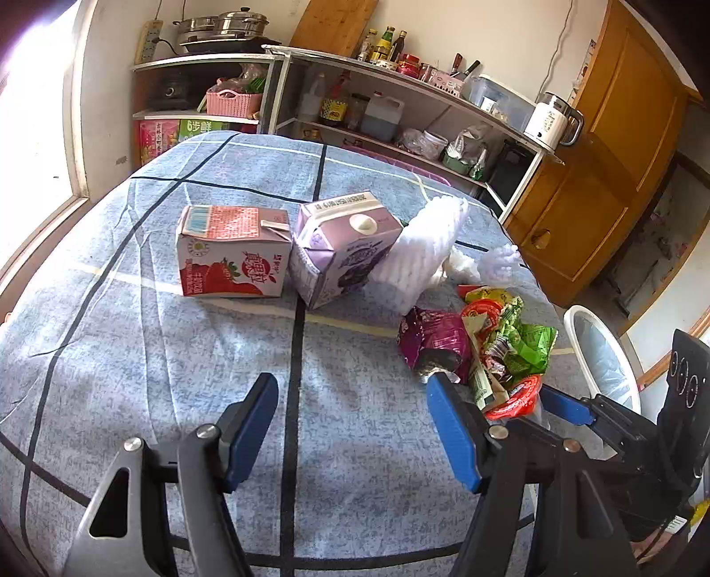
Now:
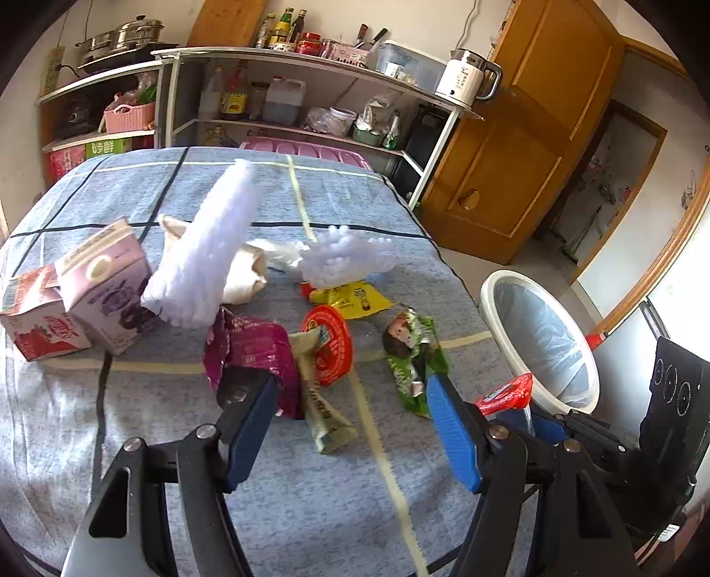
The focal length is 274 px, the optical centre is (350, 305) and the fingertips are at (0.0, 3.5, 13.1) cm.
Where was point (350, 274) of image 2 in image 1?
[510, 281]
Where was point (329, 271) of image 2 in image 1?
[501, 275]
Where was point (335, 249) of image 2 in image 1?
[508, 260]
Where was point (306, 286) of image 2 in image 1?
[464, 286]
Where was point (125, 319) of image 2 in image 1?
[345, 276]
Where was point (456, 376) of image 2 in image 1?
[554, 375]
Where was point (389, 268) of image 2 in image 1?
[513, 285]
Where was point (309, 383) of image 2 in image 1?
[478, 357]
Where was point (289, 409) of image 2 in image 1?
[462, 377]
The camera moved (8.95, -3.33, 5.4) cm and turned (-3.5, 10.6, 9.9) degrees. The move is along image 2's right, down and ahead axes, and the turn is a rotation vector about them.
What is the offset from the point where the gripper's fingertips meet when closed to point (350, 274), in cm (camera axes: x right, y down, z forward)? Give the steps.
Match in image 1: (510, 281)
Lens distortion: too large to triangulate
Depth by eye ~ 18.0 cm
Right of the camera = (x - centre x) * depth / focal length = (350 - 350) * 18.0 / 274 = 0.0 cm
Down from the camera = (y - centre y) * depth / focal length = (274 - 305) * 18.0 / 274 = -2.0 cm
From the fingertips = (right, down, depth) - fingertips = (0.0, -2.0, 18.0) - (0.0, 3.5, 13.1) = (0.0, -5.5, 4.9) cm
Between the fingers? no
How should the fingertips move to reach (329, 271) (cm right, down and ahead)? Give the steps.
Match in image 1: (501, 275)
Lens distortion: too large to triangulate
Depth by eye ~ 15.9 cm
Right of the camera = (x - centre x) * depth / focal length = (329 - 350) * 15.9 / 274 = -1.2 cm
Down from the camera = (y - centre y) * depth / focal length = (271 - 305) * 15.9 / 274 = -2.0 cm
From the fingertips = (right, down, depth) - fingertips = (-1.2, -2.0, 15.9) - (0.0, 3.5, 13.1) = (-1.2, -5.5, 2.8) cm
Between the fingers? no
